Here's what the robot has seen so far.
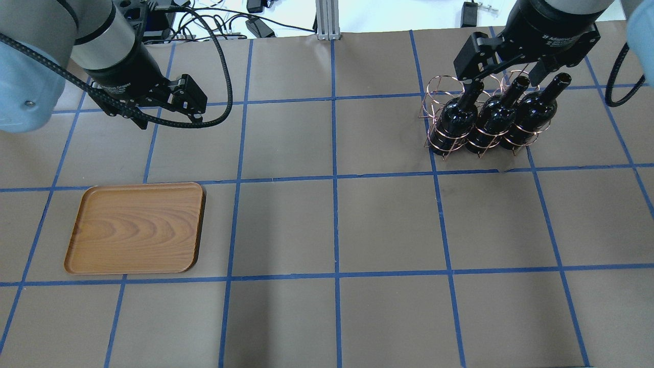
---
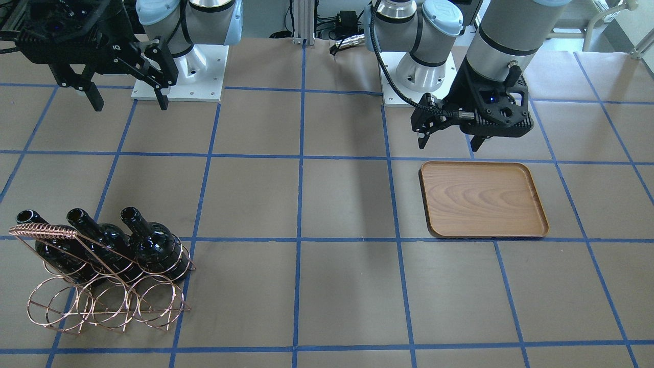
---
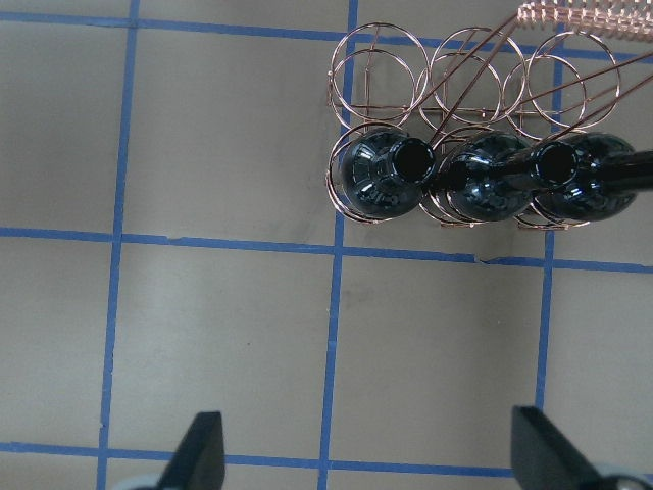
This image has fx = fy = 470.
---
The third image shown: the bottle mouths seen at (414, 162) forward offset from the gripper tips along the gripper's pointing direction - 12.0 cm
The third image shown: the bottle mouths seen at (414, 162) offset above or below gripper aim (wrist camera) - up: 9.5 cm
